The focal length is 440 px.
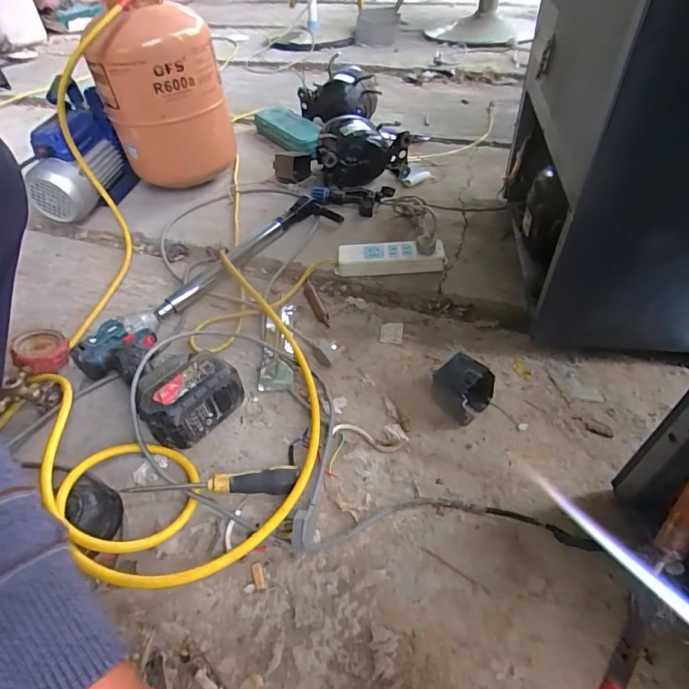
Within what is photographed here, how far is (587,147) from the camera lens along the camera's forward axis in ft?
1.50

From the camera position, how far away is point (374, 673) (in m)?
0.41

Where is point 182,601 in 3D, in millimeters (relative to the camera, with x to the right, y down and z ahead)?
(-169, 268, 462)

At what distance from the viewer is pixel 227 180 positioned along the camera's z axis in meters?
1.04

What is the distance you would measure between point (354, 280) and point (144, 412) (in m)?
0.41

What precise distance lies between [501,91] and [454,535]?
1.42 meters

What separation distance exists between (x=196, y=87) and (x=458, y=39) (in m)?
1.41

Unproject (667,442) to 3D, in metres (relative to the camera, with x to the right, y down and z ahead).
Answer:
(0.287, 0.087, 0.393)

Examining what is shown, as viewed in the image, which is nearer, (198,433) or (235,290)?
(198,433)

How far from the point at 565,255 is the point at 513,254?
0.816 feet

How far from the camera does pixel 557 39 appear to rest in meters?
0.57

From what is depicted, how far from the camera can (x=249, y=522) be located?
0.51 meters

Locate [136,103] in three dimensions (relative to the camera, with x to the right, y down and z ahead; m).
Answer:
(-0.394, -0.456, 0.837)

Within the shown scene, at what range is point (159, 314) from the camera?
72.6 cm

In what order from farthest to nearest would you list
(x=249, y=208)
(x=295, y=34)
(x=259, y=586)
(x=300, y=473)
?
1. (x=295, y=34)
2. (x=249, y=208)
3. (x=300, y=473)
4. (x=259, y=586)

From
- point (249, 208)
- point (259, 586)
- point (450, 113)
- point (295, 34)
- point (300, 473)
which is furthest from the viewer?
point (295, 34)

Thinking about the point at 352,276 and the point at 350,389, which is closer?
the point at 350,389

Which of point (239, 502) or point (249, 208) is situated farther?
point (249, 208)

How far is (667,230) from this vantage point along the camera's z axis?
18.41 inches

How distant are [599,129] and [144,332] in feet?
2.10

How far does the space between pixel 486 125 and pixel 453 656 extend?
1.17 meters

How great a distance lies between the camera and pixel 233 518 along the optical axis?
50.8 centimetres

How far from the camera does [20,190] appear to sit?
1.341 ft
